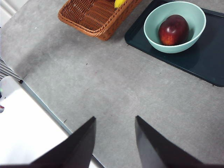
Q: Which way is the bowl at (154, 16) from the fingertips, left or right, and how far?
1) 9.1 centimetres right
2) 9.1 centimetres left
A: 1
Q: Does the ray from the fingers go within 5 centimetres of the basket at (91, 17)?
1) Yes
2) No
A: 2
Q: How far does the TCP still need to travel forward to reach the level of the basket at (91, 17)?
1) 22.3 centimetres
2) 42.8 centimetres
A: 2
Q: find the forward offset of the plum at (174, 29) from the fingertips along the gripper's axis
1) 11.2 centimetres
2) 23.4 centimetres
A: 2
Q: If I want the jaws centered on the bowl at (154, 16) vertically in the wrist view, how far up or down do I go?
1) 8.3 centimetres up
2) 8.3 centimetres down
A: 1
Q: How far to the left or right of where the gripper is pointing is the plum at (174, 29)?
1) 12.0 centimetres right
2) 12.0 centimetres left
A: 1
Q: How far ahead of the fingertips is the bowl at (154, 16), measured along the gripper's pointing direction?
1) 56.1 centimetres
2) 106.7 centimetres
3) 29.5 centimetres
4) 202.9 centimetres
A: 3
